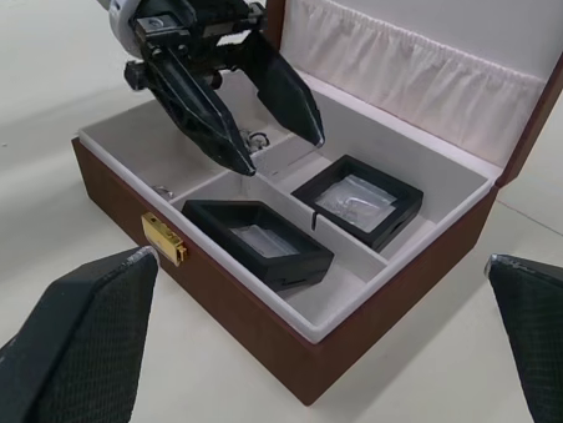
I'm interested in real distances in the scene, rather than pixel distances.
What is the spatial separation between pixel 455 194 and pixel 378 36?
0.12 metres

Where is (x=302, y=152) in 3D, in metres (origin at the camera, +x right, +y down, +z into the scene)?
(0.016, -0.046, 0.387)

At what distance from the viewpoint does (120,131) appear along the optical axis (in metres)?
0.34

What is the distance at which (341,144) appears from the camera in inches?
14.65

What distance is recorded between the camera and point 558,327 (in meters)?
0.08

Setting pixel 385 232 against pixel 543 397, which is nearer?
pixel 543 397

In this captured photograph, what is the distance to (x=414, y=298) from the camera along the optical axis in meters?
0.29

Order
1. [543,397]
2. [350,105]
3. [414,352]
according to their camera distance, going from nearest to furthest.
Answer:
1. [543,397]
2. [414,352]
3. [350,105]

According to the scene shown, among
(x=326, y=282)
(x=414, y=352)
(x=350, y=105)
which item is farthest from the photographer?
(x=350, y=105)

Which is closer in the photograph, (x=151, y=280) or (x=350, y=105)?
(x=151, y=280)

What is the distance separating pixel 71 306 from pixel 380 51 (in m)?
0.32

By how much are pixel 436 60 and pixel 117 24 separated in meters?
0.20

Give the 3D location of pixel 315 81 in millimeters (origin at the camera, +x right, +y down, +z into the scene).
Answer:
(27, -103, 389)

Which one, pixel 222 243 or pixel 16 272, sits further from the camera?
pixel 16 272

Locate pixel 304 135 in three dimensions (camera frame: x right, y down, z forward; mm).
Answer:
(14, -45, 295)

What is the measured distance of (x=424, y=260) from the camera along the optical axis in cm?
26.3

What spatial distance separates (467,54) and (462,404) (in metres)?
0.21

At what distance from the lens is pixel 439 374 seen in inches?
10.27

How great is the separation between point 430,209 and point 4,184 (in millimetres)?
316

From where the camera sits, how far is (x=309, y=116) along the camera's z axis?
0.947 feet

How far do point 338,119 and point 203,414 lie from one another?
22.7 centimetres

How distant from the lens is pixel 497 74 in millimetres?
297

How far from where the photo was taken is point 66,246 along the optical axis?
0.32 metres
